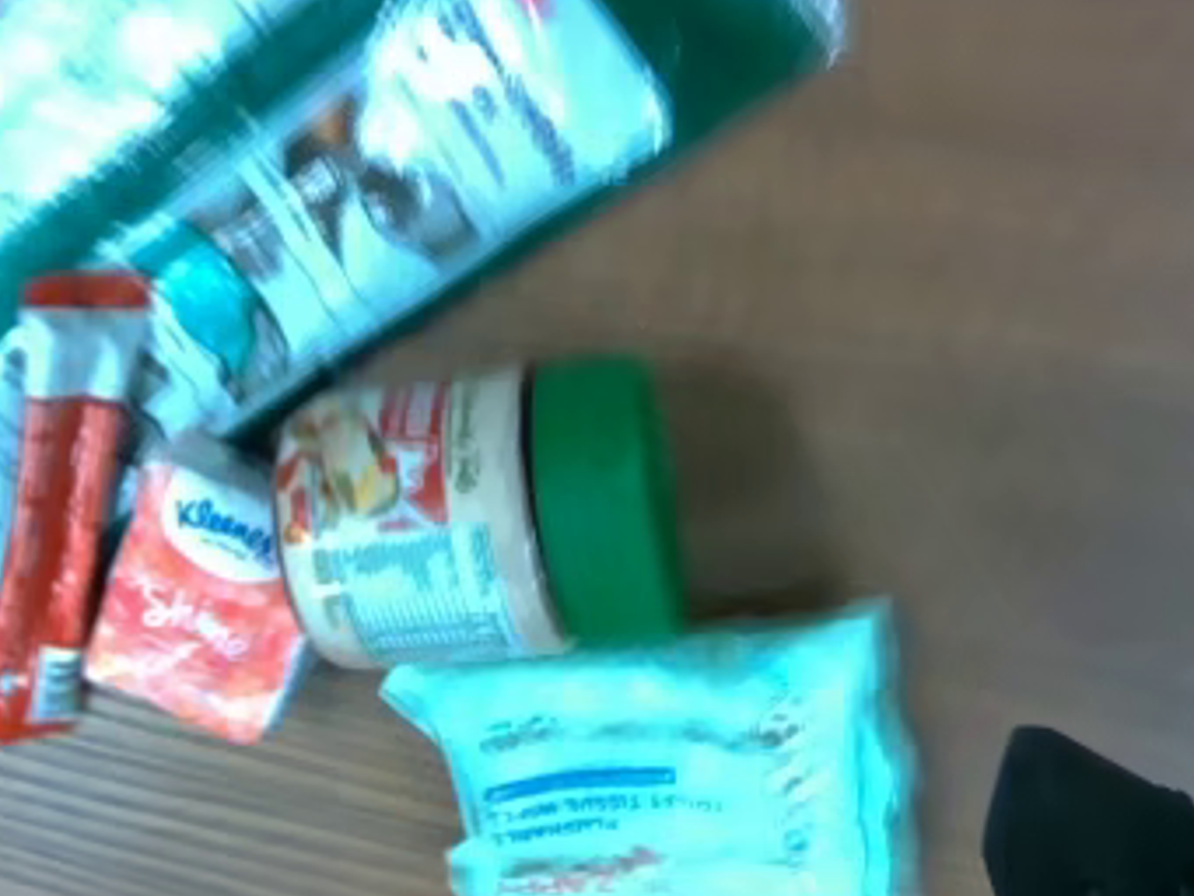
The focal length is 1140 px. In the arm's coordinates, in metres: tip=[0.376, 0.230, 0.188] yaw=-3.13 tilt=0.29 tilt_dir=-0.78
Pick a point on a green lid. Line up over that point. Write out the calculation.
Green lid: at (604, 502)
Spot straight below the gripper: (595, 372)
Gap right in the image ≈ 0.004 m
Gap up in the image ≈ -0.023 m
Image right, in the arm's axes = (cos(yaw), sin(yaw)) = (cos(-3.13), sin(-3.13)) = (-1.000, -0.012)
Image up, in the arm's axes = (-sin(yaw), cos(yaw)) = (0.012, -1.000)
Move = gap right · image right + gap up · image up = 0.004 · (-1.000, -0.012) + (-0.023) · (0.012, -1.000) = (-0.004, 0.023) m
Goal = tip + move = (0.376, 0.230) + (-0.004, 0.023) = (0.372, 0.253) m
Length of the move = √((-0.004)² + 0.023²) = 0.023 m
Already lined up (within 0.02 m)? 0.023 ≥ 0.02, so no
